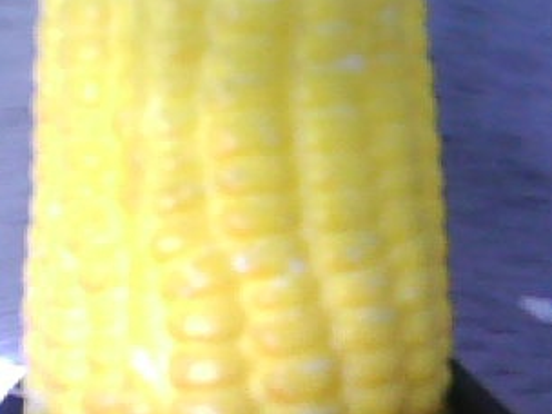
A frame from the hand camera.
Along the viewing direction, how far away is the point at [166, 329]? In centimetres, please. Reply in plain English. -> The point at [166, 329] is at a depth of 8.1 centimetres.
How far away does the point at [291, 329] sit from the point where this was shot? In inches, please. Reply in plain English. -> From where the picture was taken, the point at [291, 329] is about 3.2 inches away.
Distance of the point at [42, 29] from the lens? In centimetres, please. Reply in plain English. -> In camera coordinates, the point at [42, 29] has a depth of 8.9 centimetres.
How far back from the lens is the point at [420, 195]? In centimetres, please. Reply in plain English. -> Along the camera's viewing axis, the point at [420, 195] is 9.2 centimetres out.
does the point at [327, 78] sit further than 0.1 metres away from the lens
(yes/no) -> No.
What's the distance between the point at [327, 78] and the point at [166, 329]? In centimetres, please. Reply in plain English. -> The vector from the point at [327, 78] to the point at [166, 329] has a length of 2.8 centimetres.
